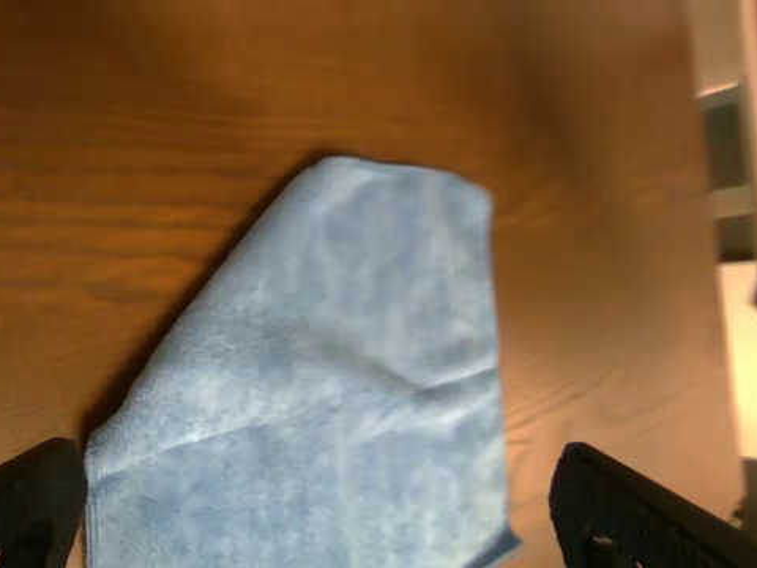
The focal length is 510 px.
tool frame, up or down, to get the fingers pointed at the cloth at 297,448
down
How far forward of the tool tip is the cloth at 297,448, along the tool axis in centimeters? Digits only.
14.8
